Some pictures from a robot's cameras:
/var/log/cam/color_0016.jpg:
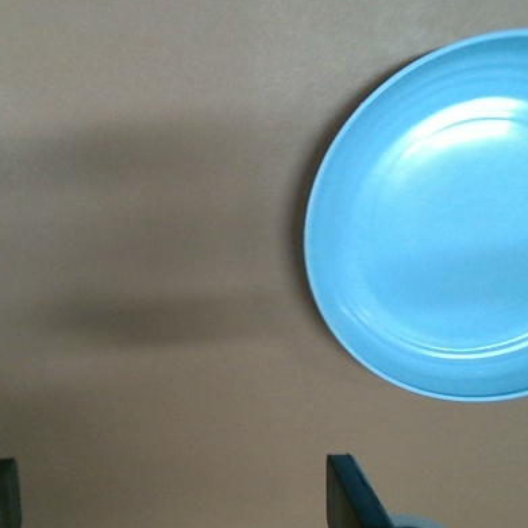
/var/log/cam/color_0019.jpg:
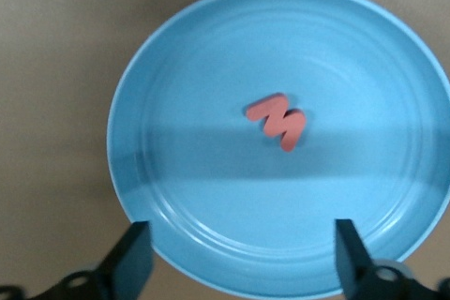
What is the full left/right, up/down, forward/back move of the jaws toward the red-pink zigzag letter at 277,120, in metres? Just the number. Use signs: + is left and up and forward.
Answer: -0.017, 0.040, 0.053
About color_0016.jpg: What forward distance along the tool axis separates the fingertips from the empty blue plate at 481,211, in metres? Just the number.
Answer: 0.133
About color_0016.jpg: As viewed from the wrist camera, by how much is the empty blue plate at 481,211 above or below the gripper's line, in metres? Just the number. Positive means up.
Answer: 0.079
